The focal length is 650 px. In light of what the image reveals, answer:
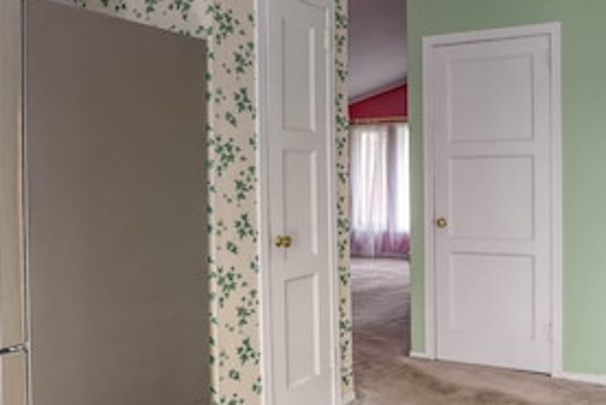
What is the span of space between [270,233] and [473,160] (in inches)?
64.1

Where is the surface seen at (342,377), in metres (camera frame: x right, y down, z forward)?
(0.23, 0.92, 3.46)

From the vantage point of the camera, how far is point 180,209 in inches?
104

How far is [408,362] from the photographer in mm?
4176

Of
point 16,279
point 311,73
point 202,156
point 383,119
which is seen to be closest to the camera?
point 16,279

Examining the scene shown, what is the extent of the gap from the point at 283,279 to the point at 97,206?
978 mm

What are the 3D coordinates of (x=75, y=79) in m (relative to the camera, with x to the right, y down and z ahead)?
(-0.73, -0.41, 2.30)

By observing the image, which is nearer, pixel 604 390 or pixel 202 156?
pixel 202 156

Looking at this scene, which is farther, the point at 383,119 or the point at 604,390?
the point at 383,119

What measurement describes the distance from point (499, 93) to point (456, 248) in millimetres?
1018

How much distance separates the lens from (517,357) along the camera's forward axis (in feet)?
12.7

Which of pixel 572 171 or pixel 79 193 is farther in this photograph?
pixel 572 171

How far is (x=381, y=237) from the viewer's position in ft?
31.1

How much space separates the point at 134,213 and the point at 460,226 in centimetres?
225

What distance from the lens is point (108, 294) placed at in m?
2.40

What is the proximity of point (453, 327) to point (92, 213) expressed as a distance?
254 centimetres

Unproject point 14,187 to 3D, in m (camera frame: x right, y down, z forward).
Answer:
(-0.86, -0.05, 2.15)

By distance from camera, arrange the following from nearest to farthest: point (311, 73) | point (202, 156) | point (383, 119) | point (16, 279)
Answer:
point (16, 279), point (202, 156), point (311, 73), point (383, 119)

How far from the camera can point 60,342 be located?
2254 millimetres

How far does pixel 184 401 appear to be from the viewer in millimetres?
2636

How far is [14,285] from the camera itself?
2.15 metres

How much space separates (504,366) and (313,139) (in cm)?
190

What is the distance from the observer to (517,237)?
3.84 metres
